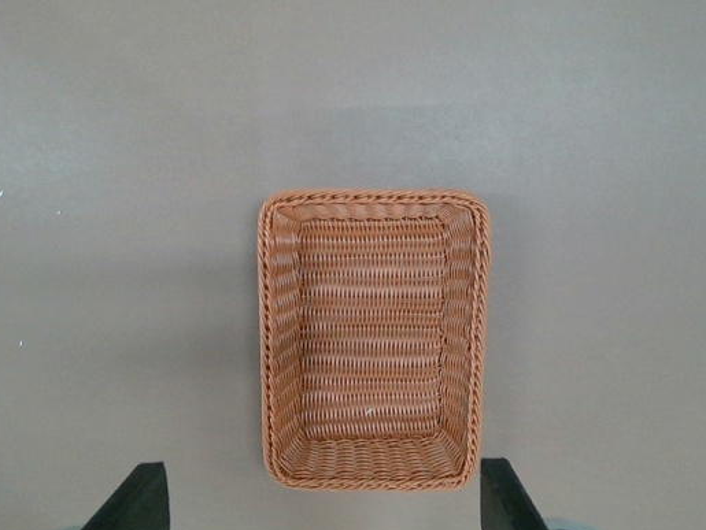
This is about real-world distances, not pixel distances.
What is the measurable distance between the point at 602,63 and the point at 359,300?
14.75 inches

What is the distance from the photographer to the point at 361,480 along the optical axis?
0.598m

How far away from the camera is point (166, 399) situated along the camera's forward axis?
64.3cm

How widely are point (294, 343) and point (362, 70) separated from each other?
317 millimetres

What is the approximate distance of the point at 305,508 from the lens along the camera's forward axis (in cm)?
65.5

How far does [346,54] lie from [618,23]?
0.296 m

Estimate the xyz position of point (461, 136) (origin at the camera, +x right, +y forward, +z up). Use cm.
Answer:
(12.1, 59.3, 14.4)

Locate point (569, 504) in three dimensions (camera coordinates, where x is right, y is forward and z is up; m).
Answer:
(0.273, 0.653, -0.302)

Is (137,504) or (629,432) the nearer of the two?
(137,504)

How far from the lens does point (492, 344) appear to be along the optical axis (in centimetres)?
62.5

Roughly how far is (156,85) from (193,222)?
0.512 feet

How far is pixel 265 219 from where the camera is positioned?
0.568 m

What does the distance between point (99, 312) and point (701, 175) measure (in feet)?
2.339

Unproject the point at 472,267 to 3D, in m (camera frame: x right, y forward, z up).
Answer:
(0.127, 0.563, -0.003)

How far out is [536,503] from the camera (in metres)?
0.655

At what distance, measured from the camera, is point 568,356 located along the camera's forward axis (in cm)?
62.5

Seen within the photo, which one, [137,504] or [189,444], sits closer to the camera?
[137,504]

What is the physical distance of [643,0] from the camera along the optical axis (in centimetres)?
56.5

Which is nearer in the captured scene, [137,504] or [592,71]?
[137,504]

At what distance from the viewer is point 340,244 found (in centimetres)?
61.3

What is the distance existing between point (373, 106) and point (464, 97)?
0.328 ft
